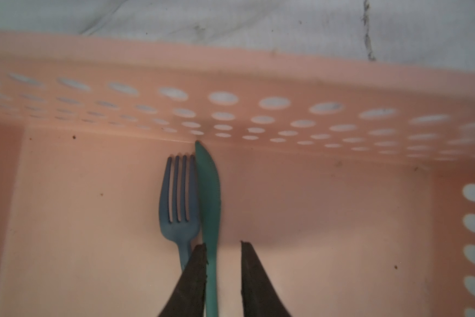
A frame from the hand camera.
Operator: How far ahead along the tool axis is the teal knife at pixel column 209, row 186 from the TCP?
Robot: 2.4cm.
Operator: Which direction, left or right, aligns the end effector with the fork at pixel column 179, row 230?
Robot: Hmm, left.
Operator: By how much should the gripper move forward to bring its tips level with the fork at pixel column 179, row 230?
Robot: I'd say 1.1cm.
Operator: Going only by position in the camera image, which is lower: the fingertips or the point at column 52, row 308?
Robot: The point at column 52, row 308 is lower in the camera image.
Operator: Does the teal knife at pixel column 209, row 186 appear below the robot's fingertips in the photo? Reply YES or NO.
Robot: NO.
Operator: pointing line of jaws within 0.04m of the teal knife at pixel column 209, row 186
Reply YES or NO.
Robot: YES
